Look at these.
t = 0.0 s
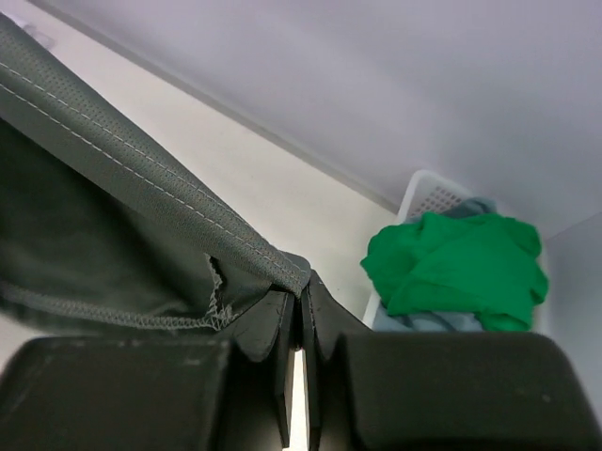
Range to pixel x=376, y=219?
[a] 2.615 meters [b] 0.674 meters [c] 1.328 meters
b
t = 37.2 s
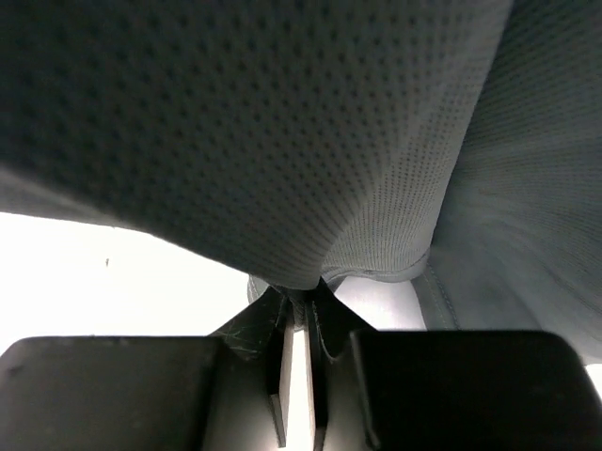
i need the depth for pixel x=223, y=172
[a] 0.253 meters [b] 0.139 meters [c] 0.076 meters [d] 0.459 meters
c
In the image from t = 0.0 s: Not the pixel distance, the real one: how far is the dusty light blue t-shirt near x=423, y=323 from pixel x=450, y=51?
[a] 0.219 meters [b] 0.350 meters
b
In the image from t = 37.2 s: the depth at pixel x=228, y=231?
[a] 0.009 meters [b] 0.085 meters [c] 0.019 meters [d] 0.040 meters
b
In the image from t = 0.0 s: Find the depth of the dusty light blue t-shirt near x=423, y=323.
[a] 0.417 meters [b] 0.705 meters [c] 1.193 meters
a
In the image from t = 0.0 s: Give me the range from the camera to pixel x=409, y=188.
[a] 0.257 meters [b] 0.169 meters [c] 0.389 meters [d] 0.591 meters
d
